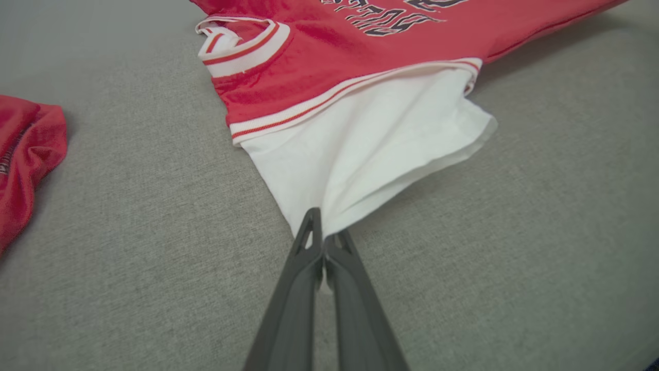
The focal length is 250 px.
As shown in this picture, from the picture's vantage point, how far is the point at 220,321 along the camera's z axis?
121 millimetres

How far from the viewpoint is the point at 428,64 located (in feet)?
0.566

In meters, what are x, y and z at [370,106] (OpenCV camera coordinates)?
(0.025, -0.057, 0.160)

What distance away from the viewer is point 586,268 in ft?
0.442

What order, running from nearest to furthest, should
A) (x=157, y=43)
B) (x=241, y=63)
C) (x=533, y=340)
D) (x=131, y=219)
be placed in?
(x=533, y=340), (x=131, y=219), (x=241, y=63), (x=157, y=43)

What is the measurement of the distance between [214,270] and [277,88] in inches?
5.21

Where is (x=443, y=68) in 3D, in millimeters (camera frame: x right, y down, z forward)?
(79, -89, 172)

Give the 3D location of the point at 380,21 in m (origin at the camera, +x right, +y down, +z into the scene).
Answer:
(0.046, -0.161, 0.227)

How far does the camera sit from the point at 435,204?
5.83 inches

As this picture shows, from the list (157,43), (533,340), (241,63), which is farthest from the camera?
(157,43)

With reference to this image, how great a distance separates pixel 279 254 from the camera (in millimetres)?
135

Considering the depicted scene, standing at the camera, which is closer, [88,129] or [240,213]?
[240,213]

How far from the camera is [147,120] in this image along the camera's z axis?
19.1cm

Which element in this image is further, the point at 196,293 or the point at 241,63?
the point at 241,63

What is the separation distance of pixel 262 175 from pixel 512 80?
20.7 cm

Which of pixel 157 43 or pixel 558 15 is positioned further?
pixel 157 43

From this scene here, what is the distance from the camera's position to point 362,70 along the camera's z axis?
188 mm

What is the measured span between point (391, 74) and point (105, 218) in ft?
0.676

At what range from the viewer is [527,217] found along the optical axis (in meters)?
0.146

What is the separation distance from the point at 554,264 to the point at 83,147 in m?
0.323

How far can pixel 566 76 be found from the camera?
0.199 m

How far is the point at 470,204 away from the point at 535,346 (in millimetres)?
77

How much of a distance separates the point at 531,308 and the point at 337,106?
162 mm
